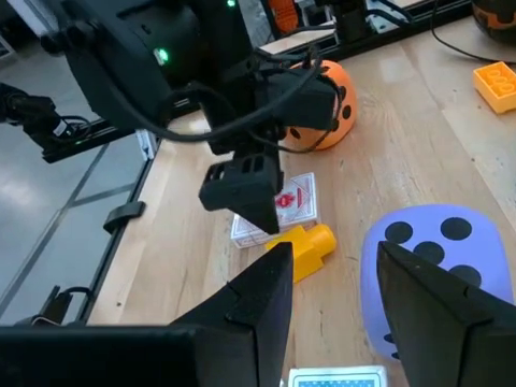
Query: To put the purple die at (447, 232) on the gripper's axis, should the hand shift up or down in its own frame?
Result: down
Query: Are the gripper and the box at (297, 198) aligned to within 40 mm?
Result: nope
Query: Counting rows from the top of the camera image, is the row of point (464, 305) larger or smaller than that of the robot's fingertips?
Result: larger
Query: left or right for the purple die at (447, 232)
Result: right
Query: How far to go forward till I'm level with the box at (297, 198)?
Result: about 242 mm
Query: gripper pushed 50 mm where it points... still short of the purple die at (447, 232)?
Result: yep
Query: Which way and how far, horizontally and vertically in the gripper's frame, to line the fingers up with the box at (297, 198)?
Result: left 14 mm / down 74 mm
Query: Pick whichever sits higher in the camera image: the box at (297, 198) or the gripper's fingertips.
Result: the box at (297, 198)
